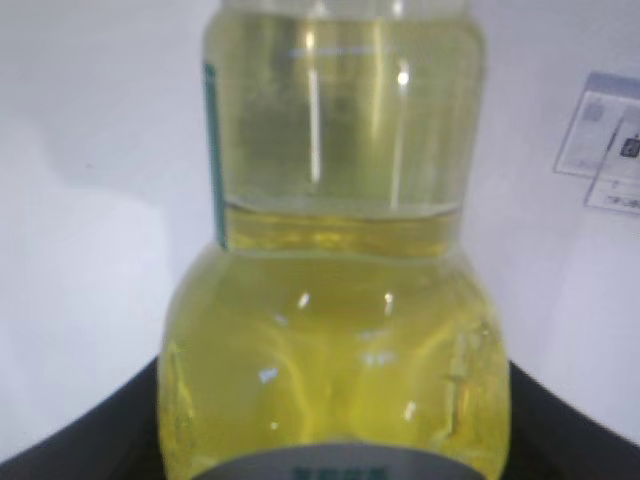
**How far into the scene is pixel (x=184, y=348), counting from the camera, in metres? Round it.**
That's 0.10 metres.

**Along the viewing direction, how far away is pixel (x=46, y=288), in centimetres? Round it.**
About 19 centimetres.

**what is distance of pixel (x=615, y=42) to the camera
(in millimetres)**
Around 138 millimetres.

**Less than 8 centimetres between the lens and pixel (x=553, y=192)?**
no

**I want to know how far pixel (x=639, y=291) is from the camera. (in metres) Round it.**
The camera is 0.17 metres from pixel (x=639, y=291).

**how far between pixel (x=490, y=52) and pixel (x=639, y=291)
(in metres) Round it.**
Just about 0.10 metres.

